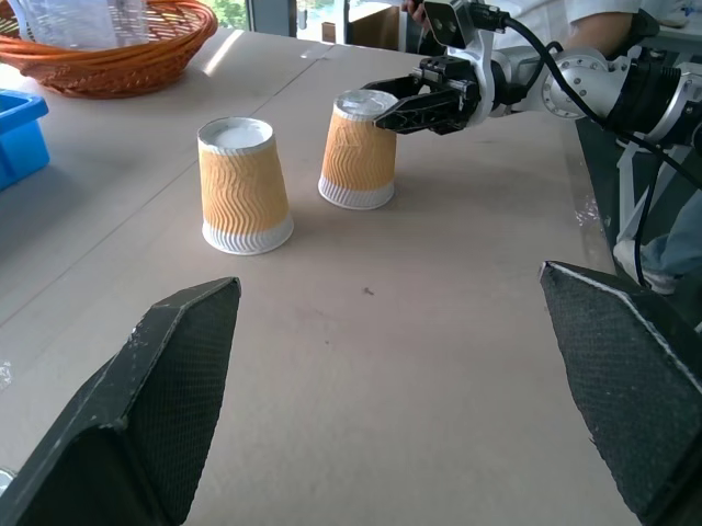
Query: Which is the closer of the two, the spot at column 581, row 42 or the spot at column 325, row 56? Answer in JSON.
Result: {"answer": "spot at column 325, row 56"}
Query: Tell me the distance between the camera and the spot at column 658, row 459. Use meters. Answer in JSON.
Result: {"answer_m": 0.063}
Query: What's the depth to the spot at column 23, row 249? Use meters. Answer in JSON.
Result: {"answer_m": 0.326}
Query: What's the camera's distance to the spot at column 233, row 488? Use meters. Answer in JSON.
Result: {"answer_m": 0.204}
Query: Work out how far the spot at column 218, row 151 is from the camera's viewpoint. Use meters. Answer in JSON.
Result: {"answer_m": 0.295}
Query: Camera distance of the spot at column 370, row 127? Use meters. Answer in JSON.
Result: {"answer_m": 0.348}
